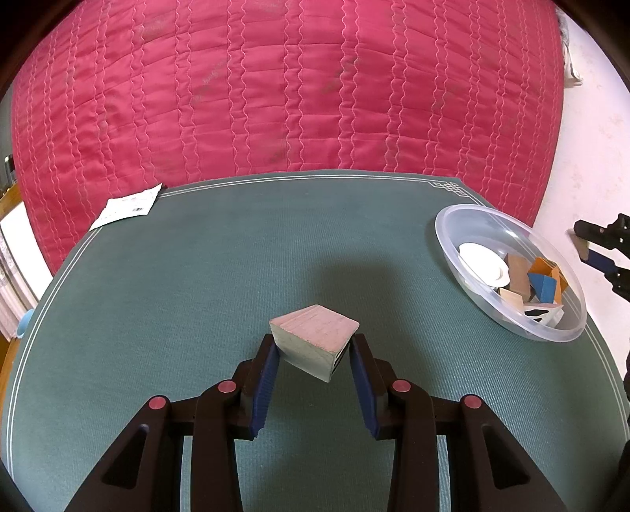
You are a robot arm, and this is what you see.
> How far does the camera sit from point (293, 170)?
Roughly 17.1 in
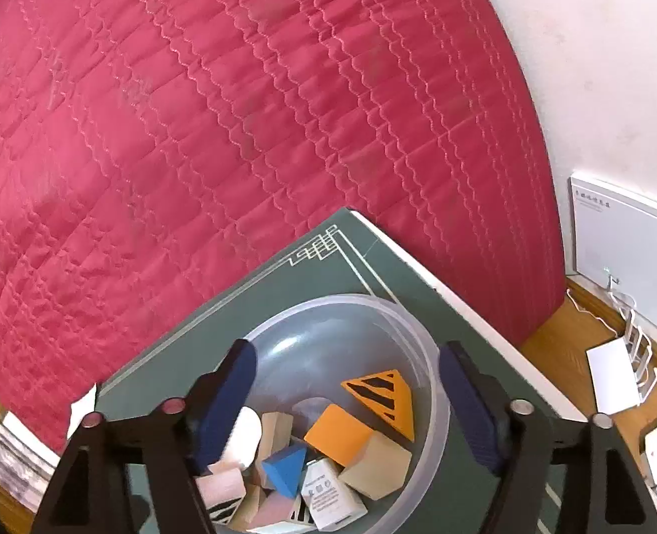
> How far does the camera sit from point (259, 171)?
Roughly 17.7 in
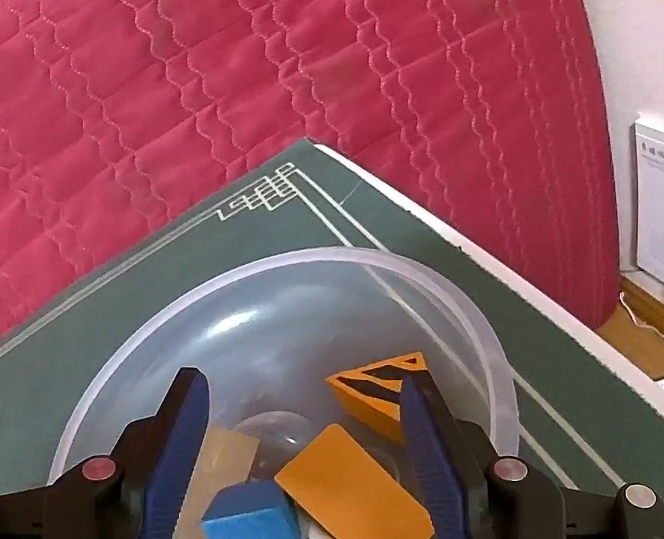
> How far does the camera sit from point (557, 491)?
Roughly 2.7 in
